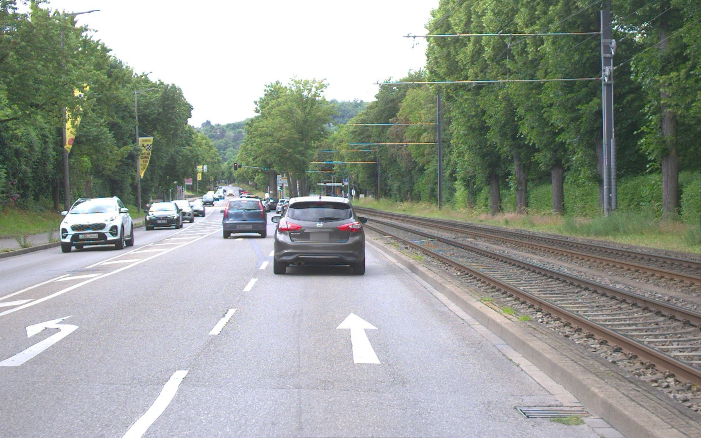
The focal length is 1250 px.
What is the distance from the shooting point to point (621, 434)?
814 cm

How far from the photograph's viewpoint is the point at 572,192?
58506 millimetres

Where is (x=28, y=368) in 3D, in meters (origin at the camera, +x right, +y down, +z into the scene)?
(-2.85, 1.36, 11.13)

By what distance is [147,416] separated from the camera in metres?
8.63

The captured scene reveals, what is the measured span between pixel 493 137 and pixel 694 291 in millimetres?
52801

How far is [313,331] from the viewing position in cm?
1425

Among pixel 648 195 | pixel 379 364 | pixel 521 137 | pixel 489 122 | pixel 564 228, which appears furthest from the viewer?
pixel 489 122

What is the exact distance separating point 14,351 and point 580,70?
40.5 m

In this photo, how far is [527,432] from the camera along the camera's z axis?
27.1ft

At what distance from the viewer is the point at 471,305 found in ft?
55.2

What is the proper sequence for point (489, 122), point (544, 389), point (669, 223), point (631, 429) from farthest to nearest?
point (489, 122) > point (669, 223) > point (544, 389) > point (631, 429)

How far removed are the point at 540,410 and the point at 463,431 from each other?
3.83 feet

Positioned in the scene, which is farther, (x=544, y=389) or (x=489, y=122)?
(x=489, y=122)

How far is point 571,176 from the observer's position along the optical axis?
5846 cm

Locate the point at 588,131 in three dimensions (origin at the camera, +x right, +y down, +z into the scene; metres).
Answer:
(9.62, -3.32, 50.15)

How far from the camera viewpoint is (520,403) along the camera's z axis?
30.8 feet

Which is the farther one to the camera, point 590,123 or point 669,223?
point 590,123

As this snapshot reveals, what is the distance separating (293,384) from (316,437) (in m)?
2.14

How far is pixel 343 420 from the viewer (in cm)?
858

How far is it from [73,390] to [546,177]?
2341 inches

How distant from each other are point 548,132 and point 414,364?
47.1 metres

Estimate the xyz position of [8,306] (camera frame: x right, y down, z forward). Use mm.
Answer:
(-4826, 1292, 17772)

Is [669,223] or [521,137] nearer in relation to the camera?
[669,223]
